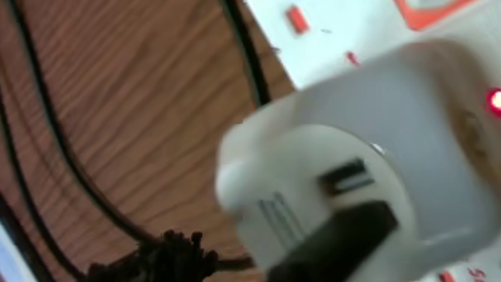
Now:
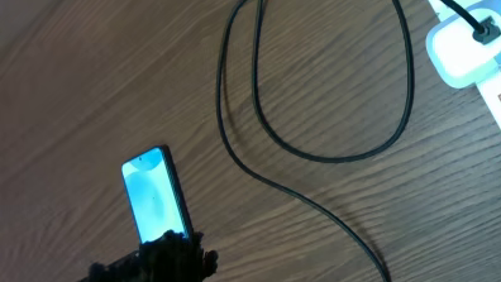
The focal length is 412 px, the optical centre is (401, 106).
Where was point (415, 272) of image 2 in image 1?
out of view
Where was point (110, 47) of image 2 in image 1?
out of view
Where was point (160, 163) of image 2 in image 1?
out of view
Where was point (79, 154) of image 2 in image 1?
out of view
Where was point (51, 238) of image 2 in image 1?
out of view
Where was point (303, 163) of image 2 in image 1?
hidden
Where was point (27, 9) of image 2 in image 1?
out of view
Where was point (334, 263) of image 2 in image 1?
out of view
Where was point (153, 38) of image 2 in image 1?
out of view
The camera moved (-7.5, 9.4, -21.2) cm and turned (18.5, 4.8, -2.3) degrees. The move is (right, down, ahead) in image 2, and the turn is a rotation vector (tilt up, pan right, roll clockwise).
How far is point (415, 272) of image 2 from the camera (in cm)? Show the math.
In image 1: out of view, so can't triangulate
Depth ≈ 36.3 cm
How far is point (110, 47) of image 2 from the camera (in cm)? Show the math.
In image 1: out of view, so can't triangulate
Depth ≈ 50.0 cm
